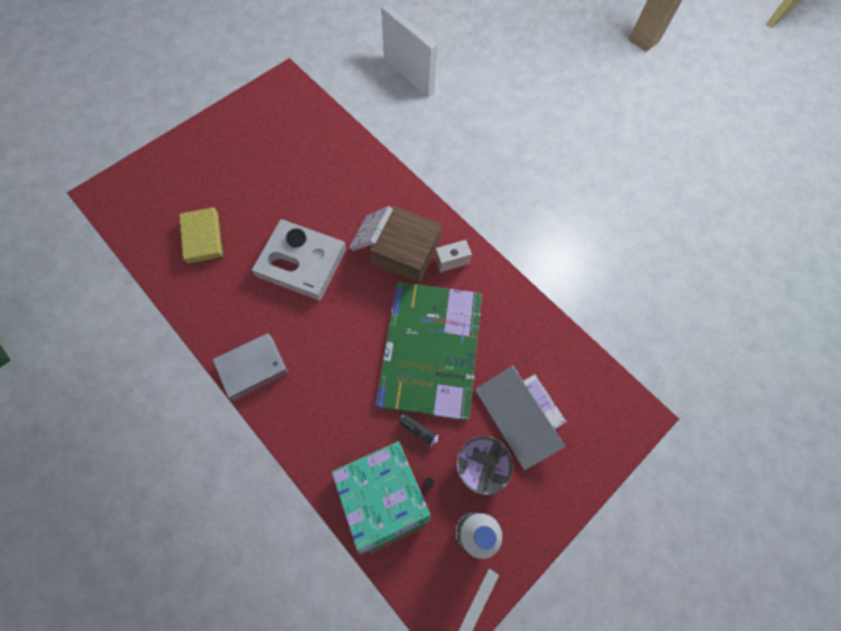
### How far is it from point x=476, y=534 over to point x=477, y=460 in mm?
167

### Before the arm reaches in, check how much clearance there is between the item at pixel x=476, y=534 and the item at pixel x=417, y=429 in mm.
120

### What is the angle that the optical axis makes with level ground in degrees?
69

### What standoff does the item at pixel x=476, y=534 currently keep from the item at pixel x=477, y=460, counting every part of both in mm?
29

